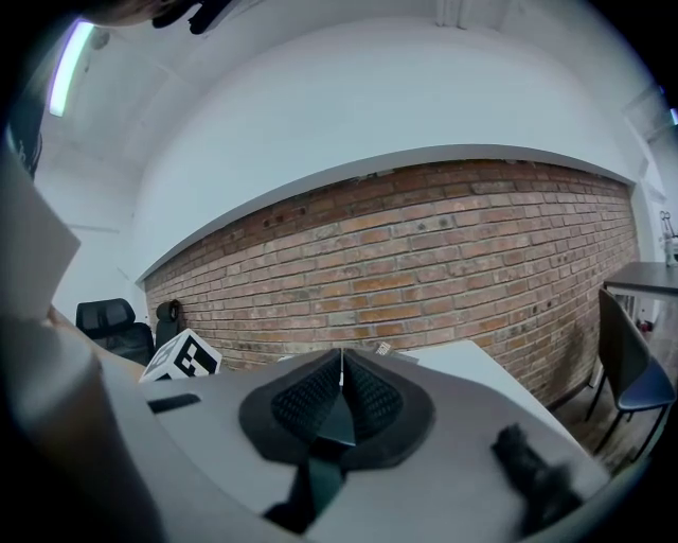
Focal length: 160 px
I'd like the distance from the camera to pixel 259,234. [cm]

Pixel 259,234 sits about 72.0 cm away.

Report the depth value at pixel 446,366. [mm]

The depth is 395 mm.

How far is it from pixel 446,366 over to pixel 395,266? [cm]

~37.4 cm

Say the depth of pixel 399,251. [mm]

It's about 565 mm away.

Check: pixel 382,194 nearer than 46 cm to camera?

Nope.

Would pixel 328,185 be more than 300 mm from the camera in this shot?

Yep.

